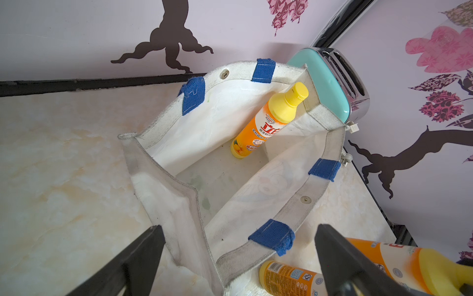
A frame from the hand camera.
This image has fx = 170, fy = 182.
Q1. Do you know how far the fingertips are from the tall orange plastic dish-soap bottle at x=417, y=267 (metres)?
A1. 0.313 metres

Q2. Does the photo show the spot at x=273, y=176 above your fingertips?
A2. yes

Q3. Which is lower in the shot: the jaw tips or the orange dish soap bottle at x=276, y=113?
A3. the jaw tips

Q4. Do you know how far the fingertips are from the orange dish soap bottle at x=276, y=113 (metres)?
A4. 0.222 metres

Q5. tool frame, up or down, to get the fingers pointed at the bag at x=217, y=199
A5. down

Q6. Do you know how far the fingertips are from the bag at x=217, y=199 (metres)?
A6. 0.301 metres

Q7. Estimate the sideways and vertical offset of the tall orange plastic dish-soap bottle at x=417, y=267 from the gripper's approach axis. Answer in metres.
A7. right by 0.255 metres, down by 0.167 metres

